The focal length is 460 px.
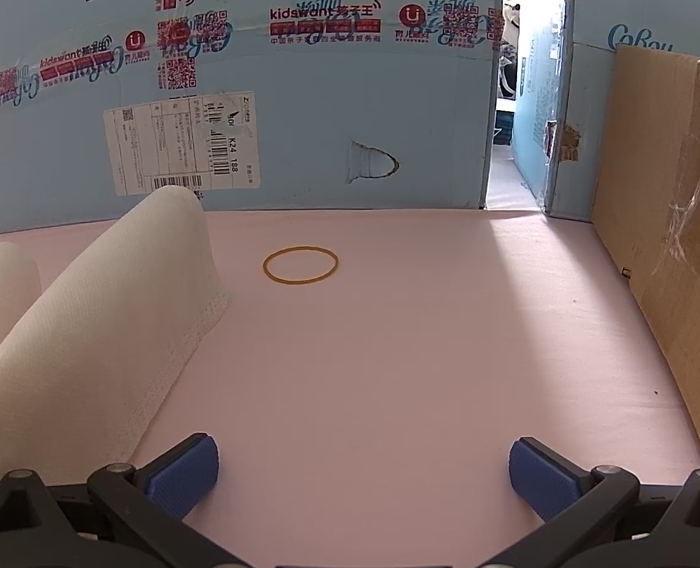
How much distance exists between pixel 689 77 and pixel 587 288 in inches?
5.53

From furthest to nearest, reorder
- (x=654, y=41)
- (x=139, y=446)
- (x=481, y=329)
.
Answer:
(x=654, y=41) → (x=481, y=329) → (x=139, y=446)

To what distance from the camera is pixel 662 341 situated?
19.0 centimetres

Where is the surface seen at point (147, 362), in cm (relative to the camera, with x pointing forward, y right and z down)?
(15.7, -7.6, 2.8)

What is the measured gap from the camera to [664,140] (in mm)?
193

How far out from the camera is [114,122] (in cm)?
32.0

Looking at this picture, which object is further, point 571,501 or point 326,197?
point 326,197

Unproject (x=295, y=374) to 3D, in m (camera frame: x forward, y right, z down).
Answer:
(0.193, -0.023, 0.039)

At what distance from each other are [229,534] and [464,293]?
17.2cm

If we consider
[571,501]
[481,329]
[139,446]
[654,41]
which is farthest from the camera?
[654,41]

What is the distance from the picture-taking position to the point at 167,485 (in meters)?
0.100

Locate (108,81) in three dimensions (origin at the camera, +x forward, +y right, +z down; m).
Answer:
(0.303, -0.191, -0.166)

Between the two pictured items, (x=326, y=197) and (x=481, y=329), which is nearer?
(x=481, y=329)

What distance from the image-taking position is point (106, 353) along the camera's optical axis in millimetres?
133

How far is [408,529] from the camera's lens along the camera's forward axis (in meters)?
0.128

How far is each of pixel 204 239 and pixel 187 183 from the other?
16.5 cm

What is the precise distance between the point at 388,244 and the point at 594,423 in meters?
0.175

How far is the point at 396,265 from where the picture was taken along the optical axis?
0.895ft

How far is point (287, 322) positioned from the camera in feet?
0.739

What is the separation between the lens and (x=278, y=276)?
264 mm

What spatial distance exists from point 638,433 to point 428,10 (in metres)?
0.281

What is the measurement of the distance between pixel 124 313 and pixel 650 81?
0.289m

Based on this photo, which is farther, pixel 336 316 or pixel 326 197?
pixel 326 197
